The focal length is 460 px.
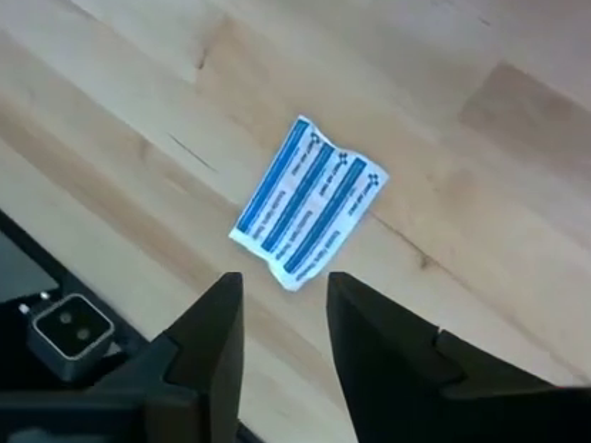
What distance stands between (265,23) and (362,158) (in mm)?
82

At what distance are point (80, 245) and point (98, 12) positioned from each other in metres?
0.166

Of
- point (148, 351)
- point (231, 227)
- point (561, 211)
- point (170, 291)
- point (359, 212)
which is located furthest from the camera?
point (170, 291)

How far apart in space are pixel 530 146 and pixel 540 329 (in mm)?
86

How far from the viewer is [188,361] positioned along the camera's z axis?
0.065m

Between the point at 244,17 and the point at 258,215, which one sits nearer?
the point at 244,17

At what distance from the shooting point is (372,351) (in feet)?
0.269

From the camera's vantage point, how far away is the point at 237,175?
0.261m

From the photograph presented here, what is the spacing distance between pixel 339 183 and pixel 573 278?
0.110 meters

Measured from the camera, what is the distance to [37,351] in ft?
0.999

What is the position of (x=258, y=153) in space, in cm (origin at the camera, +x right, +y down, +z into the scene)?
(-2.1, -3.7, 25.1)

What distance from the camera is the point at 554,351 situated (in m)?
0.226

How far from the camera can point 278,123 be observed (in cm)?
24.1

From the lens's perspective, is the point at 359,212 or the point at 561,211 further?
the point at 359,212

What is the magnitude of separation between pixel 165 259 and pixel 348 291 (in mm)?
228

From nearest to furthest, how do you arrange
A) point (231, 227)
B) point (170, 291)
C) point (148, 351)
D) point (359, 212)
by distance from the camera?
1. point (148, 351)
2. point (359, 212)
3. point (231, 227)
4. point (170, 291)

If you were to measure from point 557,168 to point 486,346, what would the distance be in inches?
3.65

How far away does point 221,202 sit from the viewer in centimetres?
27.1

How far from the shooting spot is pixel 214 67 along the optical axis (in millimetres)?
245

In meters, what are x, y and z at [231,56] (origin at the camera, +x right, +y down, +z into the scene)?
(-0.034, -0.086, 0.239)

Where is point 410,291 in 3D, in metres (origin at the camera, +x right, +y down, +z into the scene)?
(0.058, 0.036, 0.243)

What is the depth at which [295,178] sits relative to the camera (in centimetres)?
24.6
